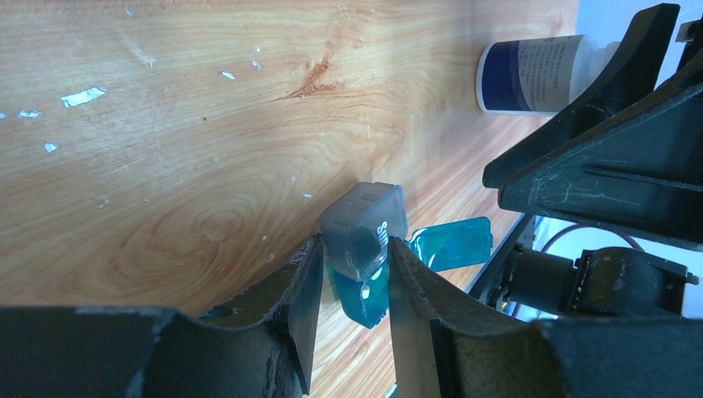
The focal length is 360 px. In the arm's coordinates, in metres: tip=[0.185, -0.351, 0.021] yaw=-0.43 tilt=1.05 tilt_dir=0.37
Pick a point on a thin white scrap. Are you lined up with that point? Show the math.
Thin white scrap: pixel (86, 95)
Going straight down, the gripper lands at: (354, 244)
Error right in the picture ~ -0.083 m
Error up in the picture ~ 0.054 m
Picture right, in the arm's axes = (cos(yaw), sin(yaw)) = (cos(-0.43), sin(-0.43)) = (0.909, -0.417)
Picture up, in the arm's axes = (-sin(yaw), cos(yaw)) = (0.417, 0.909)
Move = error right * picture right + error up * picture up = -0.083 * (0.909, -0.417) + 0.054 * (0.417, 0.909) = (-0.053, 0.084) m
New position = tip + move = (0.185, -0.351) + (-0.053, 0.084) = (0.132, -0.267) m
Distance to move = sqrt((-0.053)**2 + 0.084**2) = 0.099 m
Lined up (within 0.02 m)? 0.099 >= 0.02, so no
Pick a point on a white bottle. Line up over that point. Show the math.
White bottle: pixel (535, 74)
Going straight down, the gripper lands at: (354, 244)
Error right in the picture ~ 0.145 m
Error up in the picture ~ 0.082 m
Picture right, in the arm's axes = (cos(yaw), sin(yaw)) = (cos(-0.43), sin(-0.43)) = (0.909, -0.417)
Picture up, in the arm's axes = (-sin(yaw), cos(yaw)) = (0.417, 0.909)
Move = error right * picture right + error up * picture up = 0.145 * (0.909, -0.417) + 0.082 * (0.417, 0.909) = (0.166, 0.014) m
New position = tip + move = (0.185, -0.351) + (0.166, 0.014) = (0.351, -0.337) m
Distance to move = sqrt(0.166**2 + 0.014**2) = 0.167 m
Lined up before the move (within 0.02 m)? 0.167 >= 0.02, so no
